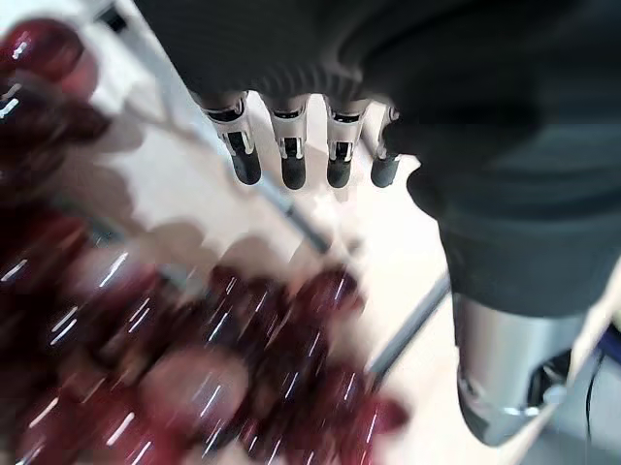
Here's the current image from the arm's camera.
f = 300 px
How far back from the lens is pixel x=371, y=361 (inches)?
7.5 in
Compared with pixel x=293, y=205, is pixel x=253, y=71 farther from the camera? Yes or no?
No
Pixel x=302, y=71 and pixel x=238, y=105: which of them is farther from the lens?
Pixel x=238, y=105
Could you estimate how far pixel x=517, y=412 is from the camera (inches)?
3.0 in
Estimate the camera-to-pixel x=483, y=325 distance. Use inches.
2.7 in
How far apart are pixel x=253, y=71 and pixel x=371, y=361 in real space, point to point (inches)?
6.7 in
